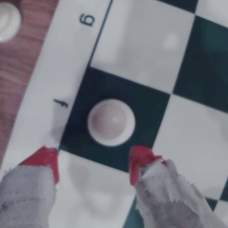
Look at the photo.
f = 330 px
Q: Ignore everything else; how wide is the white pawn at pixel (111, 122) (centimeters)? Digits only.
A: 1.9
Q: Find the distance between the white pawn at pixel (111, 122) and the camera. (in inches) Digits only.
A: 5.0
